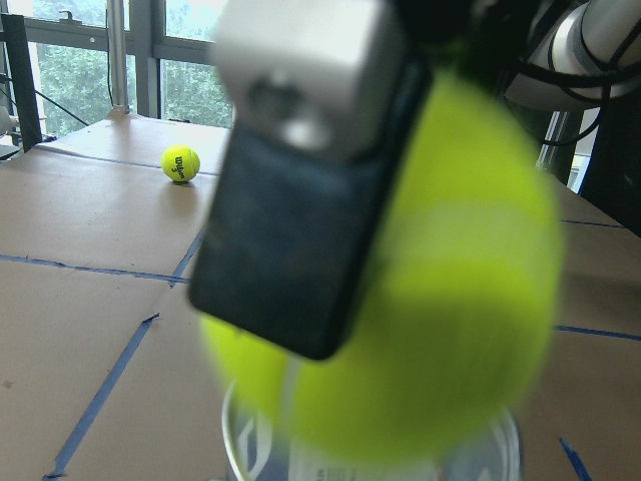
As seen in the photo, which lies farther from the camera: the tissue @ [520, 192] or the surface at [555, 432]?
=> There isn't a tissue in this view.
